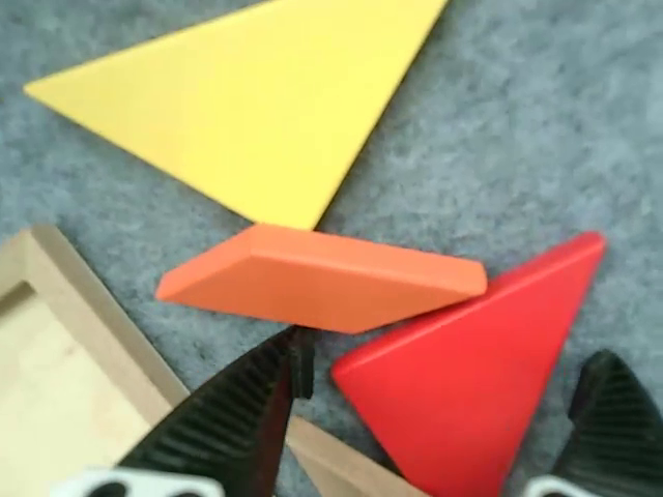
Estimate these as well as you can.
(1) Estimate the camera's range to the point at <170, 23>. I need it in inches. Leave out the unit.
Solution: 3.9
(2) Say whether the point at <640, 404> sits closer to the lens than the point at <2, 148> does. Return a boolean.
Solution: True
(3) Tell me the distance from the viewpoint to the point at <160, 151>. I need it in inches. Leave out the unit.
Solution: 3.9
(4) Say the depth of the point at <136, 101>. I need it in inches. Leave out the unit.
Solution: 3.8
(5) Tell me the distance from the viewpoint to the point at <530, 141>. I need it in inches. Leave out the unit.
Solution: 3.9
